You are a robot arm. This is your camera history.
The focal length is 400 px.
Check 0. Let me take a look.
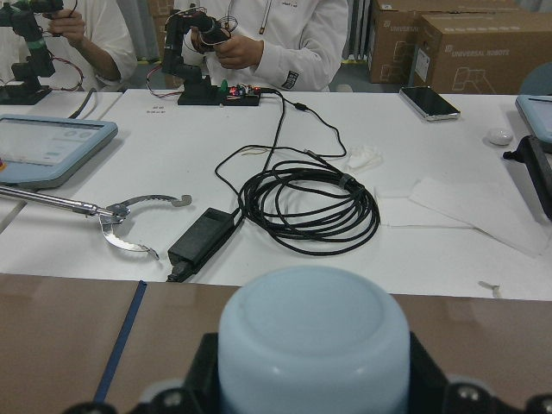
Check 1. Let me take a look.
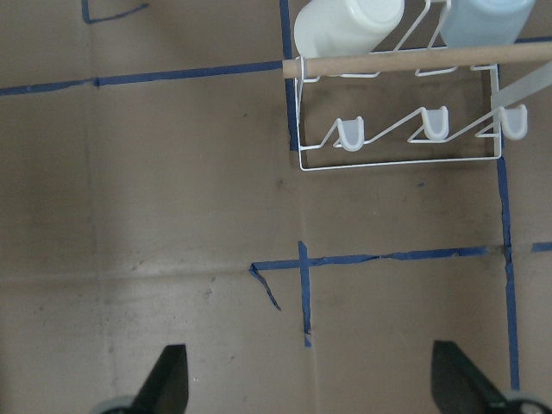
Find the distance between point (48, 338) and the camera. About 49.8cm
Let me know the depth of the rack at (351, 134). About 31.5cm
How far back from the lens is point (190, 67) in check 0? About 94.9cm
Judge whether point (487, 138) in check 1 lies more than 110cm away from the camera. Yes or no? No
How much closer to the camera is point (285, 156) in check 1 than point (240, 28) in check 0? 74.6cm
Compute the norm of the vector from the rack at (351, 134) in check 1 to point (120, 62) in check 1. About 32.5cm
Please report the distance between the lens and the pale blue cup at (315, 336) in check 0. About 11.0cm
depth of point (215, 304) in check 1 About 48.8cm
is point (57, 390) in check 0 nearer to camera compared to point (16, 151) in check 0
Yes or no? Yes
